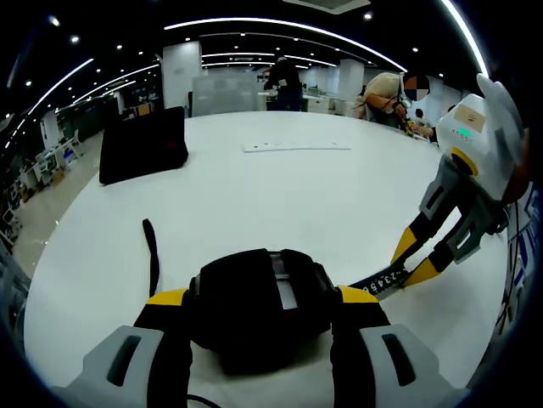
The camera is separated from the tape measure at (x=263, y=306) by 7 cm.
The camera is separated from point (x=305, y=59) by 461 cm.
The camera is separated from point (x=198, y=229) by 22 cm.
The camera is separated from point (x=413, y=134) by 92 cm.
The camera is separated from point (x=372, y=123) by 105 cm.
The camera is separated from point (x=333, y=82) by 488 cm.
The segment joining point (x=333, y=82) and the tape measure at (x=263, y=306) has a length of 694 cm.
